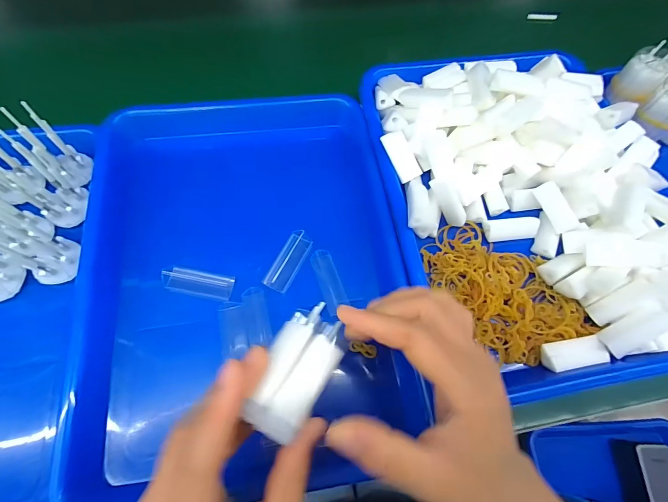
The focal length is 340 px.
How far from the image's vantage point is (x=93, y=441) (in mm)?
226

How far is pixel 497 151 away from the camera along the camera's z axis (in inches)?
12.23

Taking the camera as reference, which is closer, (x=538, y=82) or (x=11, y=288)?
(x=11, y=288)

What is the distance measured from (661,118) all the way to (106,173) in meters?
0.52

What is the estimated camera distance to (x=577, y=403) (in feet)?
0.85

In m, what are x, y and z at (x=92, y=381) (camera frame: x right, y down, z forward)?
(-0.169, 0.092, 0.237)

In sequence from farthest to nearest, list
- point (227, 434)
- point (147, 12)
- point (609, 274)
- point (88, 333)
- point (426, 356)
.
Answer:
1. point (147, 12)
2. point (609, 274)
3. point (88, 333)
4. point (426, 356)
5. point (227, 434)

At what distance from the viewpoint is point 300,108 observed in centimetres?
34.3

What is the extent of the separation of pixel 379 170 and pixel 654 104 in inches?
10.76

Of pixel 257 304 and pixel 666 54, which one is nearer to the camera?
pixel 257 304

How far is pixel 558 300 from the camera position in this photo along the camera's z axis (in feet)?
0.92

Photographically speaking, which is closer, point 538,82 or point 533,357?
point 533,357

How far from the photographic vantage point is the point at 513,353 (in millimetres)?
264

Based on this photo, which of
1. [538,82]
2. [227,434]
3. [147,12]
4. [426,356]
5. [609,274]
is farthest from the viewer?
[147,12]

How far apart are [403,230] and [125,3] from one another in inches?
96.12

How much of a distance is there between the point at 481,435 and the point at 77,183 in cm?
37.3

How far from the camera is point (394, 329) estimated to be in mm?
174

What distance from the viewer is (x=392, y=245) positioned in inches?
11.18

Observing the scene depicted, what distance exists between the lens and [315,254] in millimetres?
300

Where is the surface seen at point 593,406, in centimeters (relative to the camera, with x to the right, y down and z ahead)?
(20.3, 12.2, 26.5)

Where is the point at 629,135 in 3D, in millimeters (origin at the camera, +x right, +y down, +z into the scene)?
(266, -104, 305)

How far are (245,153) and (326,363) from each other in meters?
0.24

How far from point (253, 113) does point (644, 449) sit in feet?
2.25
